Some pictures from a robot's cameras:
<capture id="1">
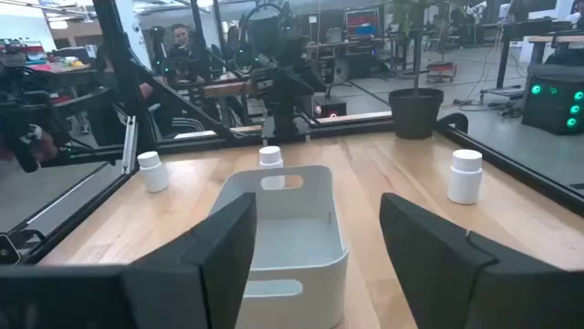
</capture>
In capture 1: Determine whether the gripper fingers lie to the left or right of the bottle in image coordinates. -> left
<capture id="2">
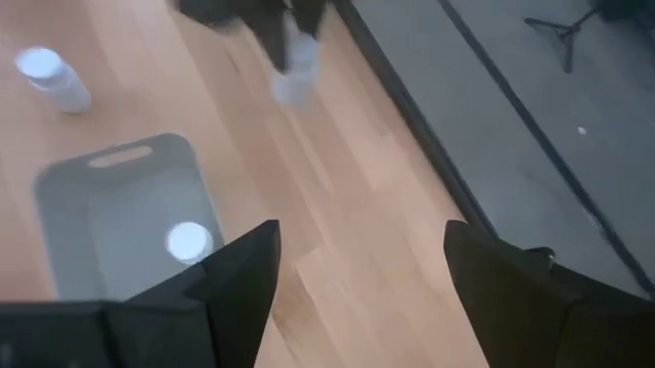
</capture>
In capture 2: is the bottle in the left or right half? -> left
